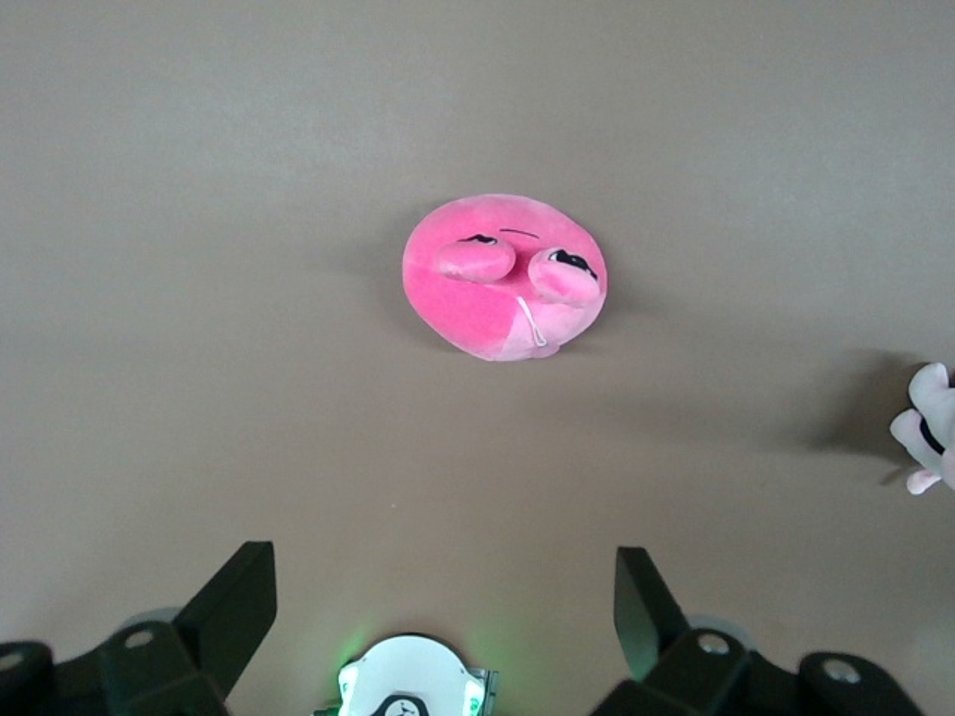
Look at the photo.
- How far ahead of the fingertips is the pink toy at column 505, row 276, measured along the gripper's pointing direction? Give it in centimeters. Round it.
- 30 centimeters ahead.
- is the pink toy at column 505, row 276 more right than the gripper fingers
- Yes.
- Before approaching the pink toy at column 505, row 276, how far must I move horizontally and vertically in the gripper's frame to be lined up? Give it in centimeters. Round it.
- It's 3 centimeters right and 11 centimeters up.
